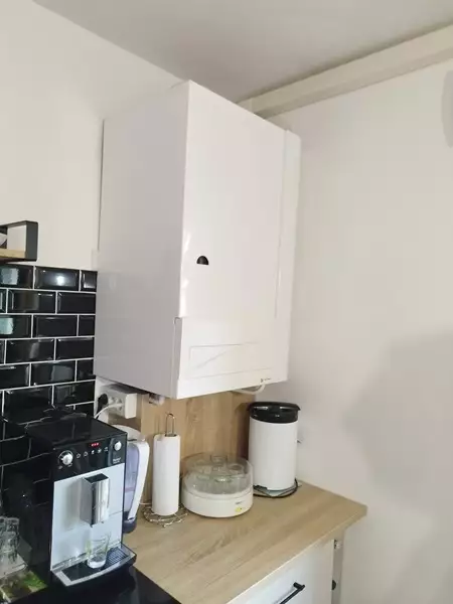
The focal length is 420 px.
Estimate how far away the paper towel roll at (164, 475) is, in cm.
130.7
